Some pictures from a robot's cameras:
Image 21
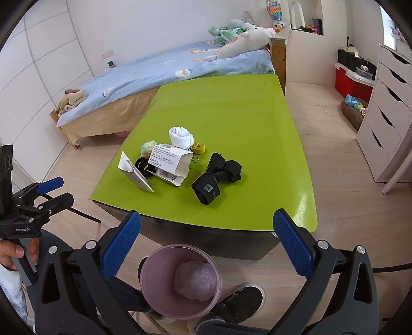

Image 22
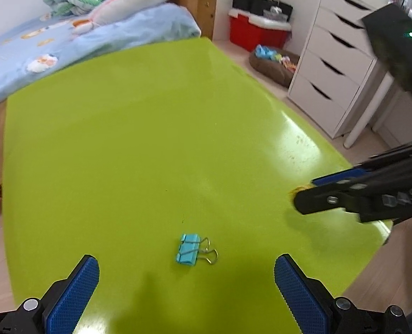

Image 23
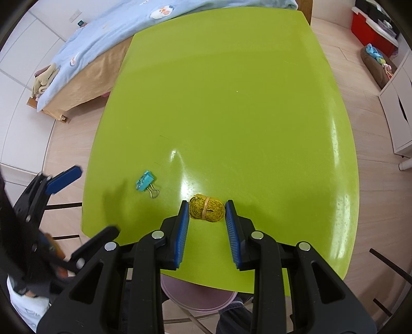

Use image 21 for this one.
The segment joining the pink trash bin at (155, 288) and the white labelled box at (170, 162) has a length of 375 mm.
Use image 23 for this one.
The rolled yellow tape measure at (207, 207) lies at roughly 115 mm from the camera.
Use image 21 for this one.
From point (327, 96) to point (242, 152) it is 1433 mm.
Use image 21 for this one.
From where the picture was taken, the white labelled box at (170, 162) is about 248 mm away.
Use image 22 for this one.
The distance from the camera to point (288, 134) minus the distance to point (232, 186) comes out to 72 mm.
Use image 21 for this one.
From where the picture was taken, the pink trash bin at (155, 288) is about 335 mm away.
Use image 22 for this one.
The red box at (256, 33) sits 1367 mm from the camera.
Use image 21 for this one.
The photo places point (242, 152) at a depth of 288 mm.
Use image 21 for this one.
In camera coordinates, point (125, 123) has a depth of 897 mm.
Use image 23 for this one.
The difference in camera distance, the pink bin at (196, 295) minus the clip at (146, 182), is 164 mm.
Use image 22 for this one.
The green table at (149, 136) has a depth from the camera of 257 mm.
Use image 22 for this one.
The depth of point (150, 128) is 266 mm.
